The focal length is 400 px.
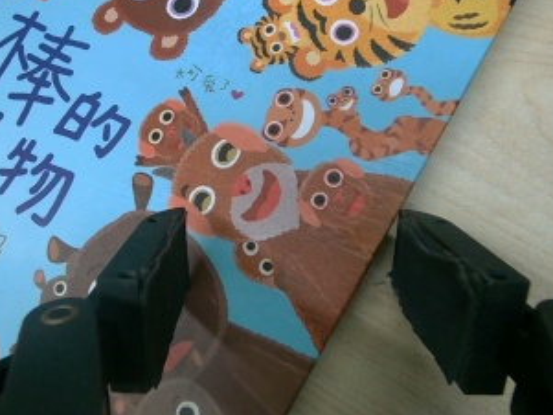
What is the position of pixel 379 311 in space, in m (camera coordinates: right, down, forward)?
(0.028, 0.028, 0.109)

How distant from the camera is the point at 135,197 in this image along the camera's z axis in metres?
0.122

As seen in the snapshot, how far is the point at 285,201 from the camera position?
11.3 centimetres

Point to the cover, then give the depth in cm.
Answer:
(144, 129), 12.6 cm

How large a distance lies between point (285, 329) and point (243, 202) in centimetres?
3.7

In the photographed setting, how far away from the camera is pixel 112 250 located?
0.120 m

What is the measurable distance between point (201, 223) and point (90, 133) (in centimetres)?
5.1

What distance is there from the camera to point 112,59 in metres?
0.135

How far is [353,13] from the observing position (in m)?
0.122

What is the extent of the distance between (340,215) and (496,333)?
0.050 metres

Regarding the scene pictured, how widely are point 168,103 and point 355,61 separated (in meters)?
0.059

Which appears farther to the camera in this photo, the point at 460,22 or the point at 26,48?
the point at 26,48

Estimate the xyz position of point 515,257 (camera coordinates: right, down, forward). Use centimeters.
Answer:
(6.3, 1.3, 10.7)

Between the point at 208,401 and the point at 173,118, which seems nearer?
the point at 208,401

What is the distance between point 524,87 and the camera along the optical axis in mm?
117

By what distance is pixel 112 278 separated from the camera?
66 millimetres

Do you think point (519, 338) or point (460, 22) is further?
point (460, 22)

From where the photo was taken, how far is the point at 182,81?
12.8cm
